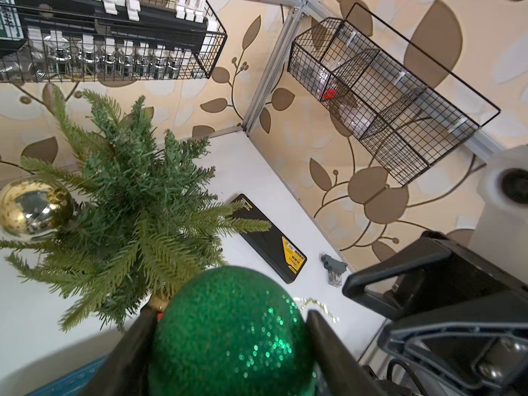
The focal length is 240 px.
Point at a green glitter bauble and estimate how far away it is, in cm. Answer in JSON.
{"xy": [231, 341], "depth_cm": 6.7}
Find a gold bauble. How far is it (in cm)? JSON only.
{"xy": [34, 204], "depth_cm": 20.9}
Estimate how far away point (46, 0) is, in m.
0.260
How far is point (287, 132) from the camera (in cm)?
82.4
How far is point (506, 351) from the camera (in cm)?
14.0
